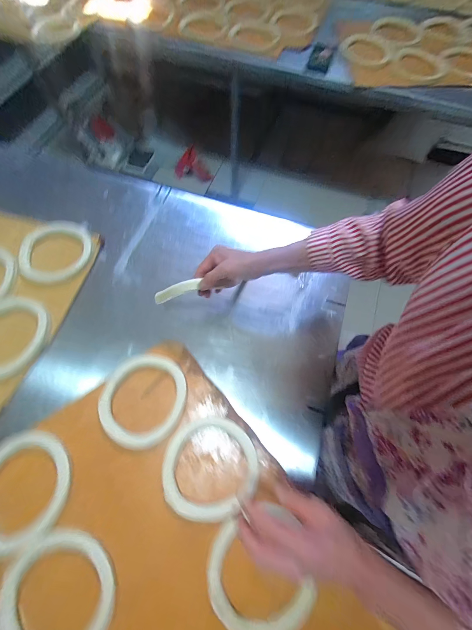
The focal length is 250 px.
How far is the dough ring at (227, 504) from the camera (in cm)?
42.0
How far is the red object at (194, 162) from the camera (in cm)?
148.8
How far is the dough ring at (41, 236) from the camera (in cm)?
58.2
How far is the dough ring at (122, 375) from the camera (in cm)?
46.8
